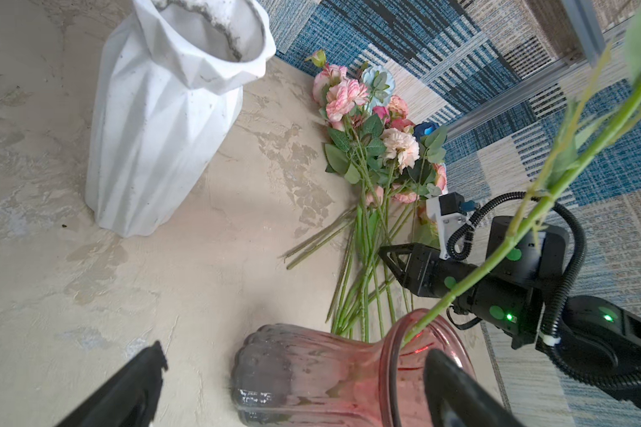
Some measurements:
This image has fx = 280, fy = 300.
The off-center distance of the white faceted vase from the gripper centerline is 63 mm to the left.
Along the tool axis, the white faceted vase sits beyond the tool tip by 86 mm.
